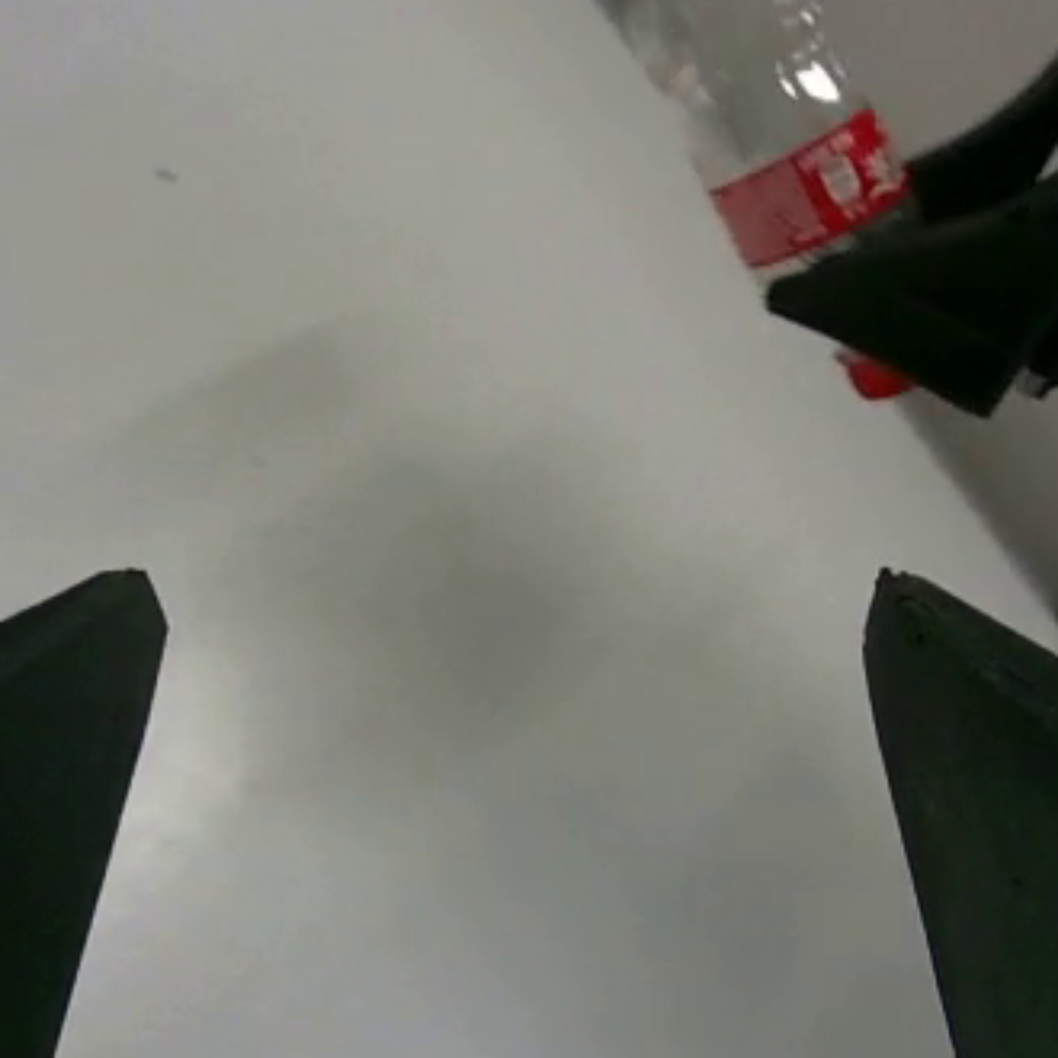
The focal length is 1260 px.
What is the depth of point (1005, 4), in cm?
77.4
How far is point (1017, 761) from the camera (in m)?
0.10
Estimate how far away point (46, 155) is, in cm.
54.5
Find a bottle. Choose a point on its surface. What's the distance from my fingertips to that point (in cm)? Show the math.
Where the fingertips would meet: at (497, 600), depth ~ 14.9 cm
Bottle: at (793, 155), depth ~ 39.3 cm
Ahead = object depth - fingertip depth = 39.3 - 14.9 = 24.4 cm
Right of the fingertips ~ 8.2 cm
Down from the fingertips ~ -10.9 cm
Distance = sqrt(ahead**2 + right**2 + down**2) = sqrt(24.4**2 + 8.2**2 + (-10.9)**2) = 28.0 cm
